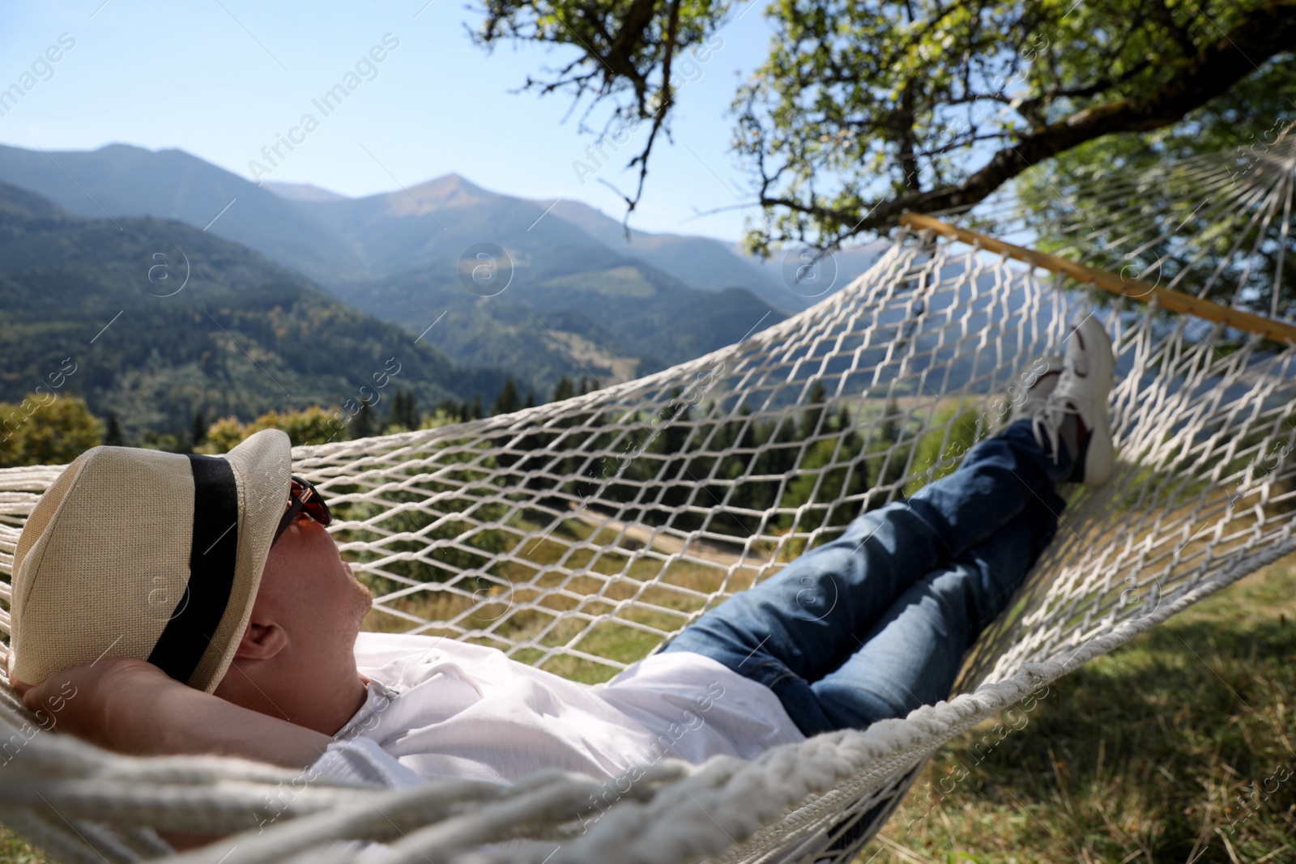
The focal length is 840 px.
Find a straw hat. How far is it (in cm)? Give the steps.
Position in the image: (147, 559)
Opposite edges: (10, 652), (289, 470)
Size in pixels = √((289 − 10)² + (652 − 470)²) = 333 px
True size ≈ 27.0 cm
Depth = focal length × true size ÷ size in pixels = 840 × 27.0 ÷ 333 = 68.1 cm
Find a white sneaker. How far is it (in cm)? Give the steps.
Position in the image: (1082, 406)
Opposite edges: (1079, 481), (1086, 317)
Size in pixels = √((1086 − 1079)² + (481 − 317)²) = 164 px
True size ≈ 29.3 cm
Depth = focal length × true size ÷ size in pixels = 840 × 29.3 ÷ 164 = 150.1 cm
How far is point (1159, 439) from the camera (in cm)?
150.8
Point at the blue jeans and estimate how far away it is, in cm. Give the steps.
Position in the image: (892, 591)
Opposite edges: (756, 680), (1067, 470)
Size in pixels = √((1067 − 756)² + (680 − 470)²) = 375 px
True size ≈ 51.7 cm
Depth = focal length × true size ÷ size in pixels = 840 × 51.7 ÷ 375 = 115.8 cm
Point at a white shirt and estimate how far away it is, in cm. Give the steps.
Position in the image: (539, 715)
Opposite edges: (337, 734), (784, 715)
Size in pixels = √((784 − 337)² + (734 − 715)²) = 447 px
True size ≈ 44.6 cm
Depth = focal length × true size ÷ size in pixels = 840 × 44.6 ÷ 447 = 83.8 cm
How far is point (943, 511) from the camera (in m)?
1.283
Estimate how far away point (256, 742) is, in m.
0.580
